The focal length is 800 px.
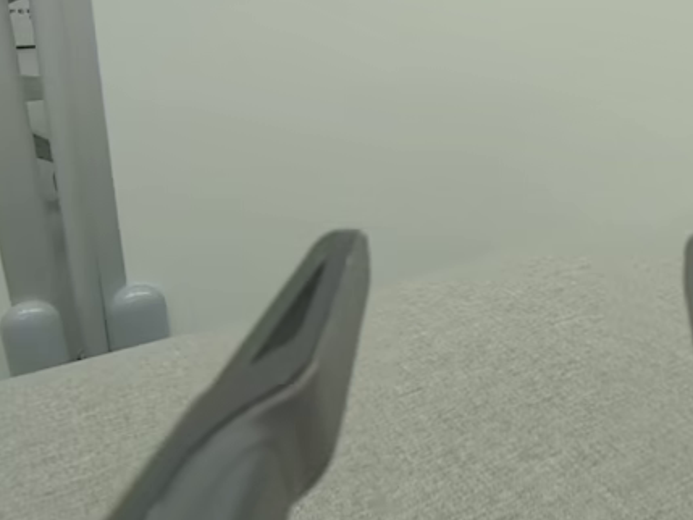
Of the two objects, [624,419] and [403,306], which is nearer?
[624,419]

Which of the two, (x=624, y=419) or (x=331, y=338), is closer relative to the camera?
(x=331, y=338)

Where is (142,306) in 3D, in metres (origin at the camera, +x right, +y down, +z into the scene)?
(-0.157, 0.035, 0.669)

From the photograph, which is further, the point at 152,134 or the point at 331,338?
the point at 152,134

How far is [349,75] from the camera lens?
0.662 meters

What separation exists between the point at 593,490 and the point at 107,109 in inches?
18.18

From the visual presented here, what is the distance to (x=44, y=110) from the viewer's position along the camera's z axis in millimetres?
591

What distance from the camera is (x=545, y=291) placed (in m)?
0.384

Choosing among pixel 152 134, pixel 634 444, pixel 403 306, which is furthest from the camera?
pixel 152 134

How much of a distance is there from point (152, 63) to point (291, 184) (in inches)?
5.88

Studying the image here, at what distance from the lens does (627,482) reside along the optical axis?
256 millimetres

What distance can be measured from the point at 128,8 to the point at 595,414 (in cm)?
43.8

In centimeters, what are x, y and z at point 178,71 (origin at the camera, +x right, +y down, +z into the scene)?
(-12.0, -13.9, 60.5)

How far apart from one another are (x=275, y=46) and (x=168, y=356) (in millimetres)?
334

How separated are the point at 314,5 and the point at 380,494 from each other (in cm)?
45.7

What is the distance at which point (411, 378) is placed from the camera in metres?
0.317

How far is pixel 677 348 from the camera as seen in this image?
327 millimetres

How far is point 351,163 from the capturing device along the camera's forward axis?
0.700 meters

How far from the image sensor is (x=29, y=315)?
0.644 metres

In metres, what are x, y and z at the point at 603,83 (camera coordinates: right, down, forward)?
(0.265, -0.185, 0.786)

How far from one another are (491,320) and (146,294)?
379 mm

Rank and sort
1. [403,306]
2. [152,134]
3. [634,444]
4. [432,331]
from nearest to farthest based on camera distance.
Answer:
[634,444] → [432,331] → [403,306] → [152,134]

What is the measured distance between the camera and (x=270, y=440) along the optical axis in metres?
0.079
